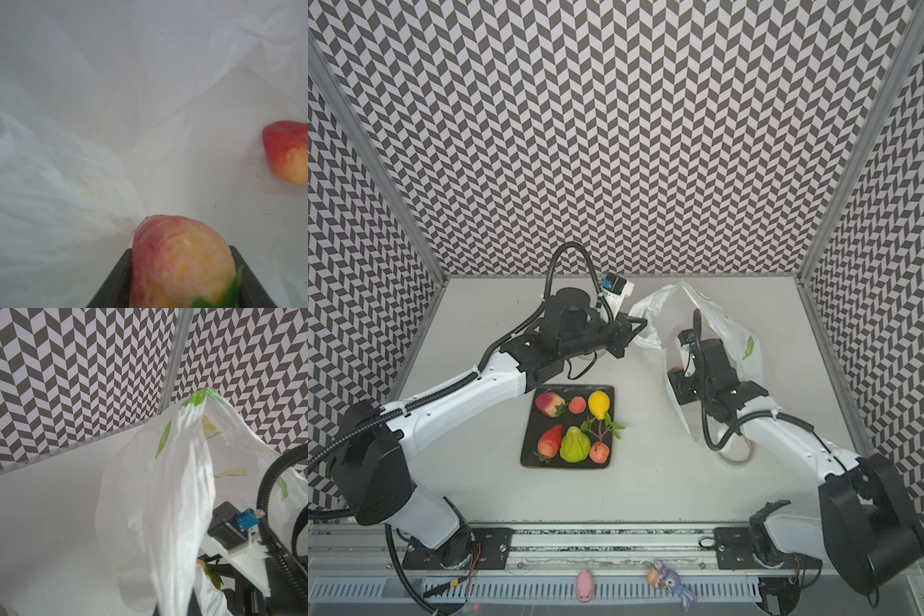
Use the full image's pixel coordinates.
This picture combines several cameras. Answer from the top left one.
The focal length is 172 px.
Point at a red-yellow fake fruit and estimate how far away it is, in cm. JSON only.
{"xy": [180, 263], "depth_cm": 6.7}
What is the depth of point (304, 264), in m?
0.167
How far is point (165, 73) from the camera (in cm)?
25.1
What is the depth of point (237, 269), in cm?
7.3
